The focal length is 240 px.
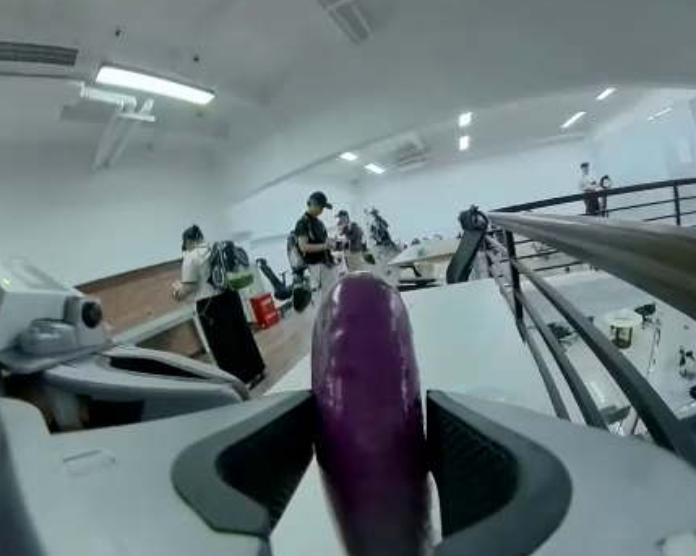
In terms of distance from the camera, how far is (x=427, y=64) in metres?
2.06

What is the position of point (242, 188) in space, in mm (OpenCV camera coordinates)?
(-1655, -1372, 3580)

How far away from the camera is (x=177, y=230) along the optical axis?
3126mm

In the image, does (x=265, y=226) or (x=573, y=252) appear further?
(x=265, y=226)

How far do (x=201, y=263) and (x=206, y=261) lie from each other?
0.04 m

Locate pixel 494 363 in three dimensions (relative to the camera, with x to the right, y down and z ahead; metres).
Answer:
(0.298, 0.180, 0.438)

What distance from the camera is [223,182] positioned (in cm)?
371.8

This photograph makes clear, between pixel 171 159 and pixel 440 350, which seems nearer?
pixel 440 350

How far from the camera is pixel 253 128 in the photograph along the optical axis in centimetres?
315.9

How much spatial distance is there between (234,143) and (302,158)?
1.33 m

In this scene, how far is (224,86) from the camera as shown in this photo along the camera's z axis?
2.43m

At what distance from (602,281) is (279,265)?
16.325ft

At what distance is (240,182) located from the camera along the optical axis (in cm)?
355.5

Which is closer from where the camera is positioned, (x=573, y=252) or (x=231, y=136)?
(x=573, y=252)

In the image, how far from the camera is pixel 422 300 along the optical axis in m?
0.95

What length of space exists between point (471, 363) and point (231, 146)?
4.27 m

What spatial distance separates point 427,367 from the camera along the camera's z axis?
0.51m
